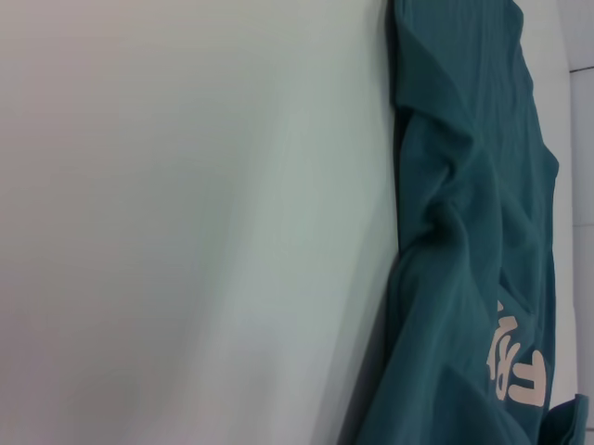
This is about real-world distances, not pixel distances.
The distance separating point column 357, row 375 and point column 45, row 237 is roughly 0.155 m.
Point column 55, row 314 is at a depth of 0.118 m.
The estimated depth of point column 197, row 343 from the camera is 0.153 m.
The estimated depth of point column 357, row 375 from the camera is 0.236 m.
The estimated depth of point column 45, row 237 from the camera is 0.117 m.
The estimated depth of point column 119, row 147 from the camera is 0.135 m.
The distance separating point column 197, row 343 and point column 119, row 147 is roughly 0.056 m.
